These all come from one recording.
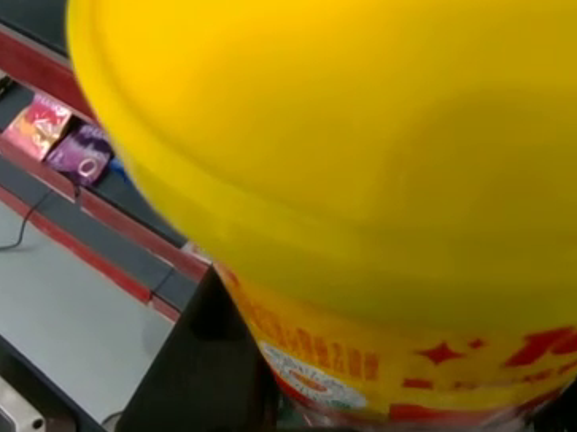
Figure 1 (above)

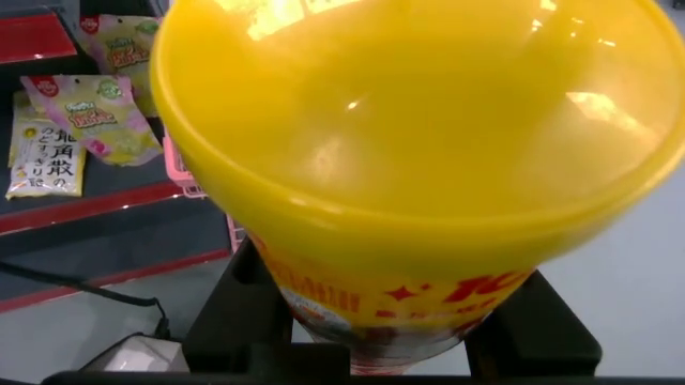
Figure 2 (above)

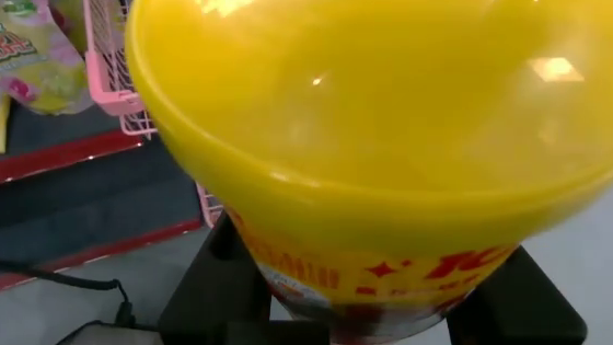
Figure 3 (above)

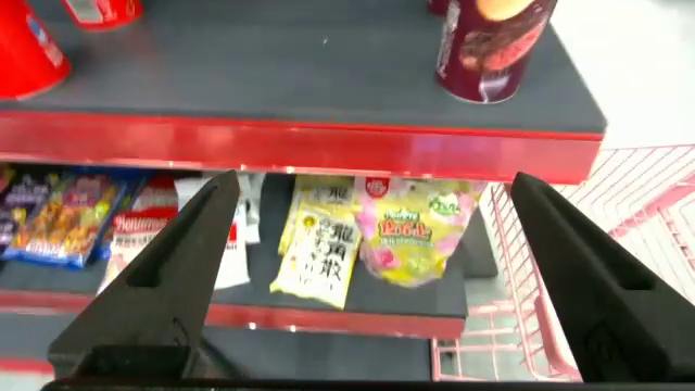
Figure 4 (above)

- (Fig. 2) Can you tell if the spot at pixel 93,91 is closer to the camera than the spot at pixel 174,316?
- yes
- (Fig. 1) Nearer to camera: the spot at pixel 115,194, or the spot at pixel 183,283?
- the spot at pixel 115,194
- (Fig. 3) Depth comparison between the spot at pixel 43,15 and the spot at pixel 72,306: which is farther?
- the spot at pixel 72,306
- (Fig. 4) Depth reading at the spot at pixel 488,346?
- around 0.99 m
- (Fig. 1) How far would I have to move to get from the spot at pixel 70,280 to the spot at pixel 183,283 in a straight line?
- around 0.35 m
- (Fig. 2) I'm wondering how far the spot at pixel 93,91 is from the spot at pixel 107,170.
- around 0.19 m
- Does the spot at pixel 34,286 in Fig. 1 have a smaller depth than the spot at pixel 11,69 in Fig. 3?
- no
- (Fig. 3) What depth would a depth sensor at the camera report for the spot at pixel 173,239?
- around 1.04 m
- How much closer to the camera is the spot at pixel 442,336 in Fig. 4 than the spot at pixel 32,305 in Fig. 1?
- 0.79 m
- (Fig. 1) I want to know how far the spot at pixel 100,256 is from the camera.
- around 1.31 m
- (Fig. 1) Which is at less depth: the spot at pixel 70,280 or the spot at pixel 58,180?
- the spot at pixel 58,180
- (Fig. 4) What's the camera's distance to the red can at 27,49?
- around 0.27 m
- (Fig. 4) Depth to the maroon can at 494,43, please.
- around 0.23 m
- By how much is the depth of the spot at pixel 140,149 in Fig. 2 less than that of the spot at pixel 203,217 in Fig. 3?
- 0.27 m
